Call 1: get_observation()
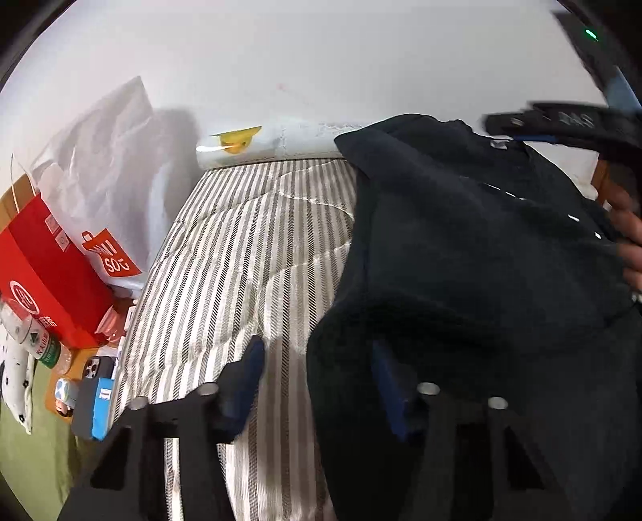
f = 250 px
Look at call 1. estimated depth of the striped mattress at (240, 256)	17.5 centimeters.
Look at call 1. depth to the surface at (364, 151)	22.0 centimeters.
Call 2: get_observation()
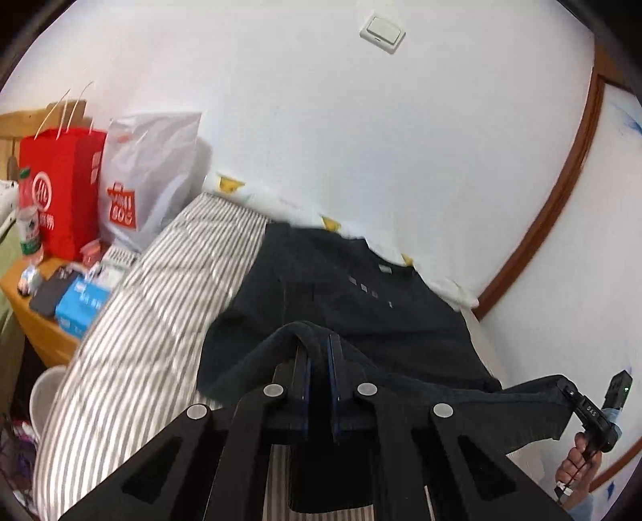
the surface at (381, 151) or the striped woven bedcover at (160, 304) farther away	The surface at (381, 151).
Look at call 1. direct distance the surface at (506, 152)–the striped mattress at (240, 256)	42.0 centimeters.
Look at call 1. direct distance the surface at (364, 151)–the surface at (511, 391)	23.2 centimeters.
